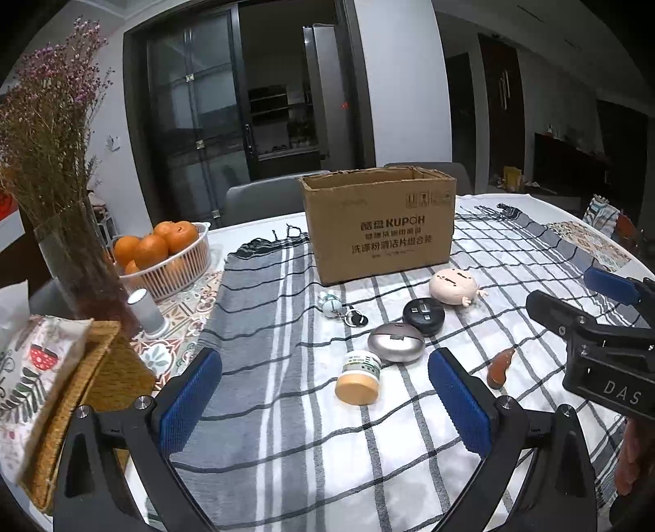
As the crow flies, the small grey cylinder located at (145, 307) to the cardboard box located at (378, 229) is 36.8 centimetres.
The estimated depth of the small grey cylinder located at (145, 307) from the camera is 30.8 centimetres.
The spot at (444, 163) lies at a distance from the keychain charm located at (333, 304) of about 82.4 centimetres.
Looking through the camera, the keychain charm located at (333, 304) is about 31.8 centimetres away.
The spot at (255, 276) has a depth from the camera of 44.4 centimetres.
The spot at (280, 134) is farther from the camera than the cardboard box located at (378, 229) by 263.4 centimetres.
The small labelled jar located at (359, 378) lies at a distance from the checked cloth located at (286, 409) of about 8.0 centimetres.
